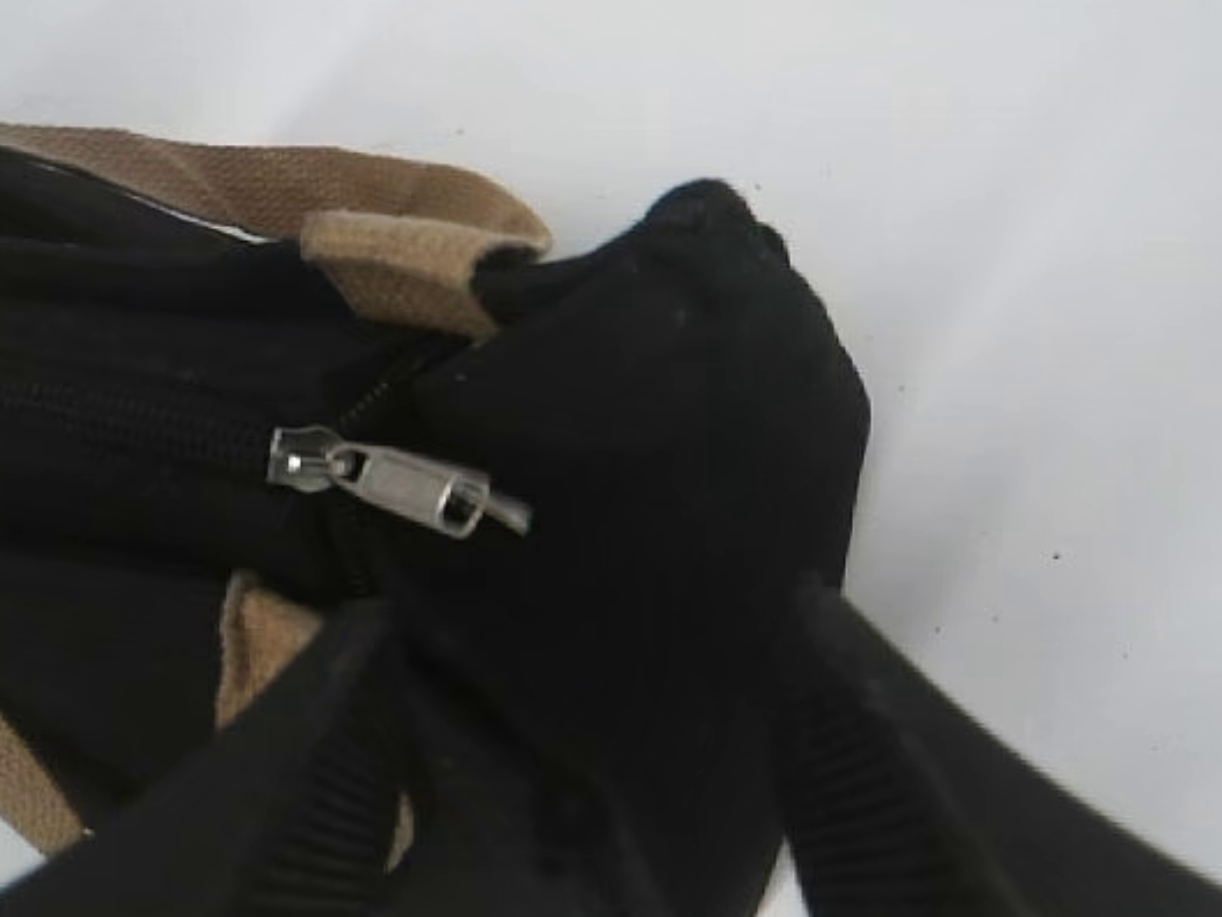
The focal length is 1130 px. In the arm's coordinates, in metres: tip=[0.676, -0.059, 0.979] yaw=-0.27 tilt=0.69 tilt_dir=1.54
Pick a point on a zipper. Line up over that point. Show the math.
Zipper: at (88, 403)
Where the gripper would land: (719, 713)
Error right in the image ~ -0.076 m
Error up in the image ~ 0.042 m
Image right, in the arm's axes = (cos(yaw), sin(yaw)) = (cos(-0.27), sin(-0.27)) = (0.964, -0.267)
Image up, in the arm's axes = (-sin(yaw), cos(yaw)) = (0.267, 0.964)
Move = error right * image right + error up * image up = -0.076 * (0.964, -0.267) + 0.042 * (0.267, 0.964) = (-0.062, 0.061) m
Target = tip + move = (0.676, -0.059) + (-0.062, 0.061) = (0.614, 0.002) m
Distance to move = sqrt((-0.062)**2 + 0.061**2) = 0.087 m
Already lined up (within 0.02 m)? 0.087 >= 0.02, so no
